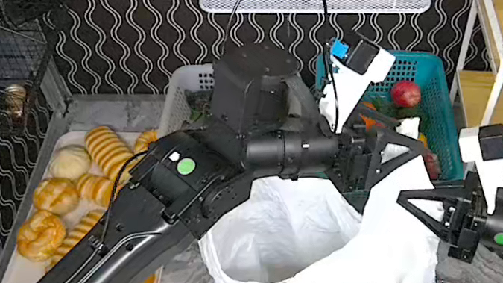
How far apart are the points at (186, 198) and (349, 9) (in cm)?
58.8
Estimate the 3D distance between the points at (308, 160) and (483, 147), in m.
0.20
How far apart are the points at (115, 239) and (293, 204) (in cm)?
38.2
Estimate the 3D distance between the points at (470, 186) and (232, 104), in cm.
31.6
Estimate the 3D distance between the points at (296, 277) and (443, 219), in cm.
19.3
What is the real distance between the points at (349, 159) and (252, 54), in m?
0.13
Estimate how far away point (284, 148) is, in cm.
52.6
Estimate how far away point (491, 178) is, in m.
0.60
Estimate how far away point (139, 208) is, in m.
0.45
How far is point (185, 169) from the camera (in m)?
0.46
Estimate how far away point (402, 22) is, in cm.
113.0
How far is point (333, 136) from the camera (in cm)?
54.0
